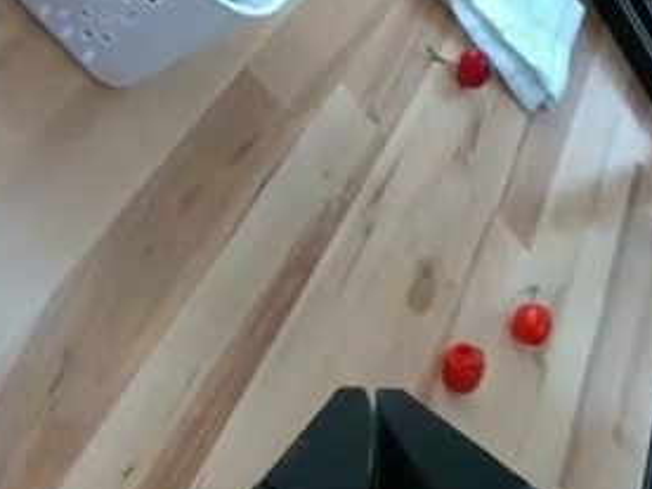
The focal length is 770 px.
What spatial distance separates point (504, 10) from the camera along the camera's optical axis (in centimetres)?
54.0

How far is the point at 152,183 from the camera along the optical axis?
31.2 centimetres

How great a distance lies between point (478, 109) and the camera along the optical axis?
1.662 ft

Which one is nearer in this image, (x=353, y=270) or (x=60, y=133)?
(x=60, y=133)

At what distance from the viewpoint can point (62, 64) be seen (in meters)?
0.298

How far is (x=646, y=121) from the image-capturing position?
709 millimetres

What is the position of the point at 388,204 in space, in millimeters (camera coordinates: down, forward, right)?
(-21, 415, 33)

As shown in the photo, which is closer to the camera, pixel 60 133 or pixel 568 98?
pixel 60 133

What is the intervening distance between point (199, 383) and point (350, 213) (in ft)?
0.430

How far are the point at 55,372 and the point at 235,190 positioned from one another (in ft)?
0.389

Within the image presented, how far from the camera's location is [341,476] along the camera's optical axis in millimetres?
75

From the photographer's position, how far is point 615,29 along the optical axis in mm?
698

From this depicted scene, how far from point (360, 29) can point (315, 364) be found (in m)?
0.199

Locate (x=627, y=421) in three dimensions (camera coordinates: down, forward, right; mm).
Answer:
(127, 540, 214)

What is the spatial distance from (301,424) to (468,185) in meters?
0.208

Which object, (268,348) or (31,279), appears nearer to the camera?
(31,279)

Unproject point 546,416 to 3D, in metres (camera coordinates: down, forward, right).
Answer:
(0.107, 0.469, 0.136)

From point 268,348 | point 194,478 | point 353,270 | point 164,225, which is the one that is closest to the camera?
point 194,478

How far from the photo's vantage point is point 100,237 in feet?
0.948

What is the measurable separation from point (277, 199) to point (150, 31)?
10.9 centimetres

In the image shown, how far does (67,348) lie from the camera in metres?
0.267

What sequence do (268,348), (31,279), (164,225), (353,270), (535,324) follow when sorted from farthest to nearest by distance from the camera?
(535,324)
(353,270)
(268,348)
(164,225)
(31,279)

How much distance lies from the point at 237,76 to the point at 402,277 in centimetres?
13.4
